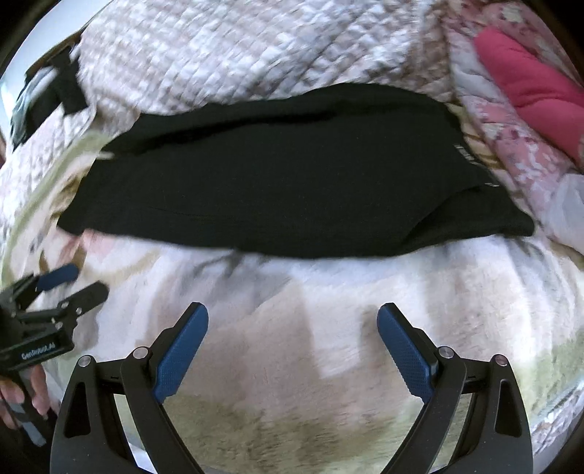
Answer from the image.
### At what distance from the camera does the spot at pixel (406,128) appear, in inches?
7.9 in or so.

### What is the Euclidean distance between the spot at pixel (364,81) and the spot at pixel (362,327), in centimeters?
Close to 41.1 cm.

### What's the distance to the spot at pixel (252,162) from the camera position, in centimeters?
20.5 cm or so.

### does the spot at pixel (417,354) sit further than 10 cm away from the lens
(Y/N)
N.

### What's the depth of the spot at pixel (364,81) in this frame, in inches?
Depth: 12.4 in.

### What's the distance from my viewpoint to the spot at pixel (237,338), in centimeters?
About 11.8 cm.

